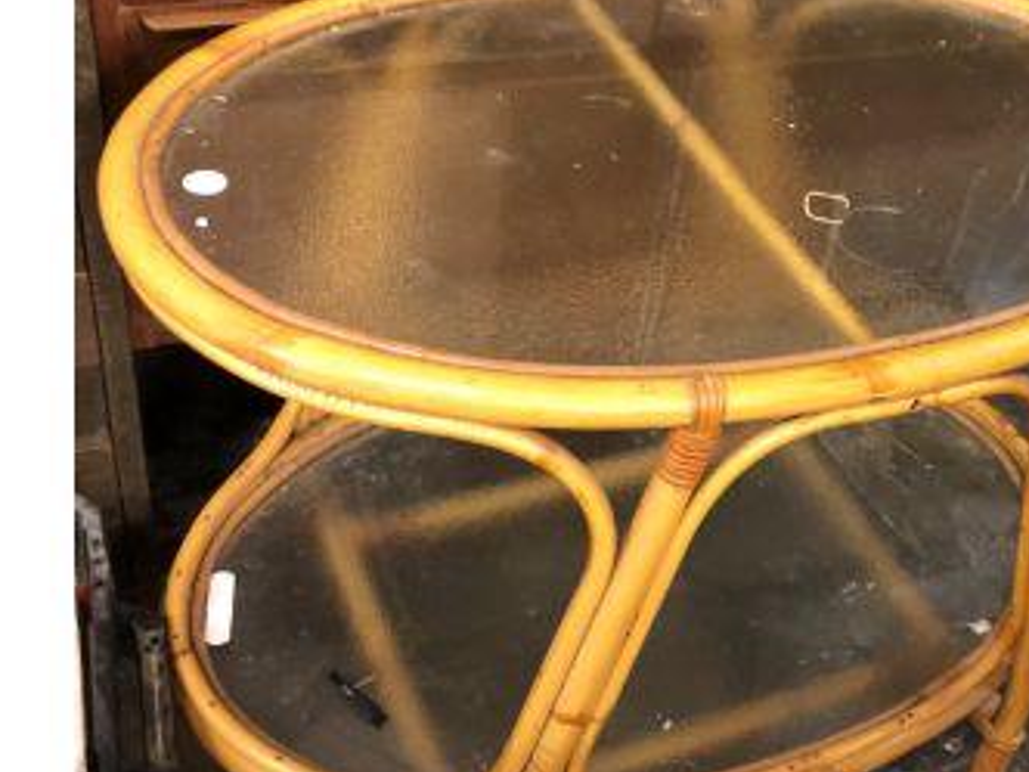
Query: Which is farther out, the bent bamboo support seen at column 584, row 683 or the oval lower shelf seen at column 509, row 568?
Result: Of the bent bamboo support seen at column 584, row 683 and the oval lower shelf seen at column 509, row 568, the more distant from the viewpoint is the oval lower shelf.
